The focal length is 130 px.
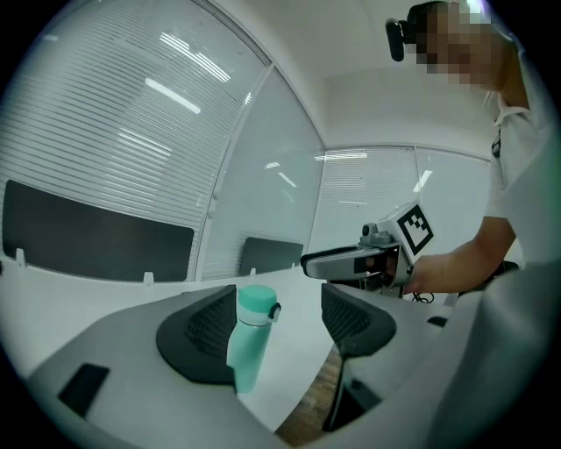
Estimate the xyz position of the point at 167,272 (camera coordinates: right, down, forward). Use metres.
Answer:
(-0.449, 0.201, 0.418)

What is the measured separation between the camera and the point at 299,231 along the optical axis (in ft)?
4.394

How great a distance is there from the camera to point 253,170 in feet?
2.531

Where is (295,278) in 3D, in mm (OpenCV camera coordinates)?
(122, 435, 974)

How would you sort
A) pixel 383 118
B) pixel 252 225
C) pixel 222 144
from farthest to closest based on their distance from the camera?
pixel 383 118 > pixel 252 225 > pixel 222 144

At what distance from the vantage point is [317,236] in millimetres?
1559

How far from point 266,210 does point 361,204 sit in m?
1.109

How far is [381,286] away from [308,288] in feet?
2.480

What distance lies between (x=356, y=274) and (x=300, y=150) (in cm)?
129.1

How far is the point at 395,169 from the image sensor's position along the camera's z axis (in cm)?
117.1

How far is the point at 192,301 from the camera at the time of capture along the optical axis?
0.054 meters

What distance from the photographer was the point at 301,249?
4.519ft

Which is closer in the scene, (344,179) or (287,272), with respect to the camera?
(287,272)

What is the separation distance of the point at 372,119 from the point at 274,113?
5.215 ft

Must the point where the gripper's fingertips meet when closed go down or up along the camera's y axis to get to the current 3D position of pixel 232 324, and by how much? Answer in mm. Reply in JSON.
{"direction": "down", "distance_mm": 20}

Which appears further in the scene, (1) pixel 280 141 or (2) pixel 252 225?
(1) pixel 280 141

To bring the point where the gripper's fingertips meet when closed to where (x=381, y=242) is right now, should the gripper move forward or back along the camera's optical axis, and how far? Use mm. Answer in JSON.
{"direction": "forward", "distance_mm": 47}

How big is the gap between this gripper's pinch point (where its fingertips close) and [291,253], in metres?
1.126

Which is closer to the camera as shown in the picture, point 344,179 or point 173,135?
point 173,135

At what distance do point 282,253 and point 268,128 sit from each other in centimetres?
96.6

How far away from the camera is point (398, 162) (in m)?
1.161

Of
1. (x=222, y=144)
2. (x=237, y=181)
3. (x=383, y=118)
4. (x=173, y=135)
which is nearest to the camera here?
(x=173, y=135)

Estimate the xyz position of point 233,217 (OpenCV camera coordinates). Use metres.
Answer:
(-0.253, -0.024, 0.700)

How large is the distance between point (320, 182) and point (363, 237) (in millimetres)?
1587

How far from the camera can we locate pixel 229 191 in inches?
25.93

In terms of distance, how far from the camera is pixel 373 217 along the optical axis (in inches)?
49.17

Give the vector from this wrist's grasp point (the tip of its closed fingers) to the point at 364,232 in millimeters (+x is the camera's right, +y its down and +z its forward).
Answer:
(136, -35, 95)
